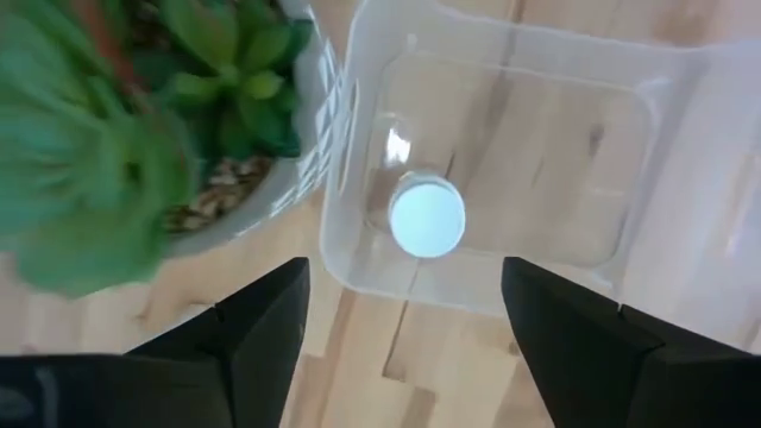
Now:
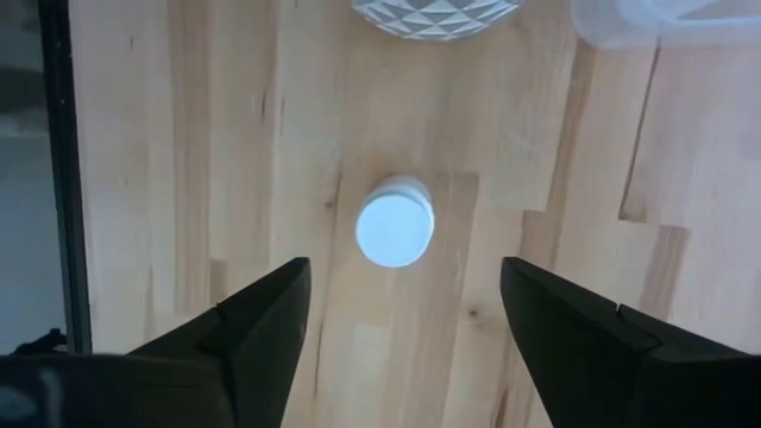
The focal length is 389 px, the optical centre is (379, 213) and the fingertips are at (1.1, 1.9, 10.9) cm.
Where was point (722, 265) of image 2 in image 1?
[461, 426]
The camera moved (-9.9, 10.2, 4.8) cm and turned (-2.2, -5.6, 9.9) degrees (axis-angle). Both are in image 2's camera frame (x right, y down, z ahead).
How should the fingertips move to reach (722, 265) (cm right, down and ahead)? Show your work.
In image 1: (461, 426)
Lens distortion: small
Corrected for the turn = (461, 426) rotated by (2.2, 5.6, -9.9) degrees = (534, 393)
Parallax in x = 534 - 722 = -188 px
Pixels from centre = 534 - 379 = 155 px
Depth = (focal length * move right - pixels from centre * move ahead) / parallax = (389 * (-9.9) - 155 * 4.8) / (-188) = (-3851.1 - 744) / (-188) = -4595.1 / (-188) = 24.4 cm
Right of the camera ≈ 21.9 cm
Down from the camera ≈ 3.4 cm
From the fingertips = (right, down, depth) - fingertips = (21.9, 3.4, 24.4) - (1.1, 1.9, 10.9) = (20.8, 1.5, 13.5) cm
If I closed now, would that point be between the fingertips? no
